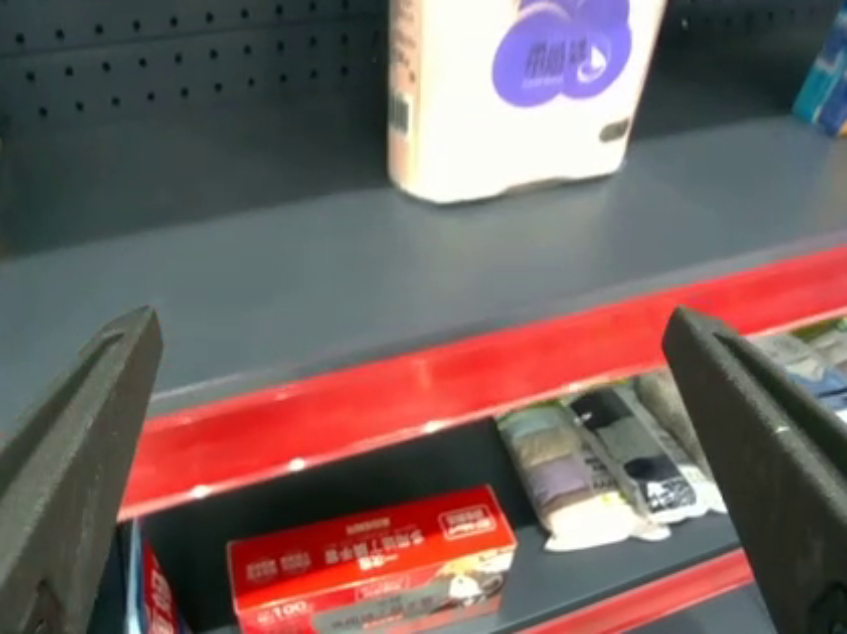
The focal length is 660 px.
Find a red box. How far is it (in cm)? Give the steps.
Pixel: (349, 582)
Endpoints: (236, 609), (513, 547)
Apparent size = √((513 - 236)² + (609 - 547)²) = 284 px
Actual size ≈ 23.4 cm
Distance from the camera = focal length × actual size / apparent size = 660 × 23.4 / 284 = 54.4 cm
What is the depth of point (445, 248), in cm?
36.2
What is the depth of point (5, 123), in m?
0.469
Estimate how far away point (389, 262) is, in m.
0.351
